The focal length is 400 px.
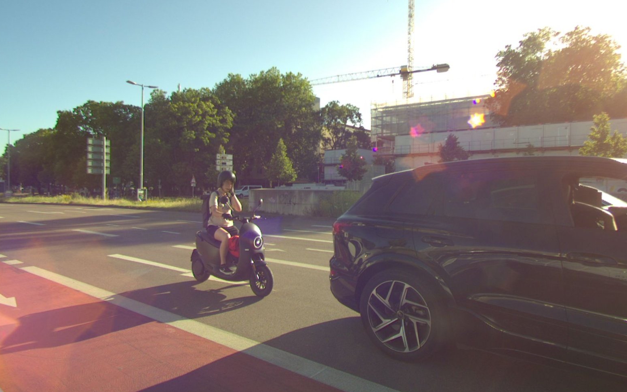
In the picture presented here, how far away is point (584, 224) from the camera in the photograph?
2705 millimetres

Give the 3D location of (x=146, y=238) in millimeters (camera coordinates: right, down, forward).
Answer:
(-4790, 1185, 11403)

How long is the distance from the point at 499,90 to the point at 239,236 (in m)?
63.7

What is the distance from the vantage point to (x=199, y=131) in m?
61.8

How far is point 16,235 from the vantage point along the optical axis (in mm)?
12519

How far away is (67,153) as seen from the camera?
76711mm

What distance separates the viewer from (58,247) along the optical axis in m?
9.89

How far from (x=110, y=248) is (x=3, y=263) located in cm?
213

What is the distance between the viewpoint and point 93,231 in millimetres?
13359

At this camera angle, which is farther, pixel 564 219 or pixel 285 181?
pixel 285 181

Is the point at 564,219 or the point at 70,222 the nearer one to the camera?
the point at 564,219

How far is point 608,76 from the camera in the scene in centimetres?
4619

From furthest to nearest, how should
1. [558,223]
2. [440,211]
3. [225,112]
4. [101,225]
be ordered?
[225,112]
[101,225]
[440,211]
[558,223]

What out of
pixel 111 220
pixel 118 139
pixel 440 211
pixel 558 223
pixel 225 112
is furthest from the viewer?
pixel 118 139

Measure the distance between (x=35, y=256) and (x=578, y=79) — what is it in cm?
5572

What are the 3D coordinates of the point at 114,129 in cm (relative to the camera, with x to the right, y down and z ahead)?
(-3681, -1199, 7279)

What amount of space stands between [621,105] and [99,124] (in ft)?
258

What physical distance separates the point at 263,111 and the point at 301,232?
69467 mm

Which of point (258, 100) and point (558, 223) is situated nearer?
point (558, 223)

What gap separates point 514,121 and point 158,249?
54095 millimetres

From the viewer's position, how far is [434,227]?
328 centimetres

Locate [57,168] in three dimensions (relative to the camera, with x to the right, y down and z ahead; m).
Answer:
(-49.23, -5.19, 75.35)

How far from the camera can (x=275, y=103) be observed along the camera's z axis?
254ft
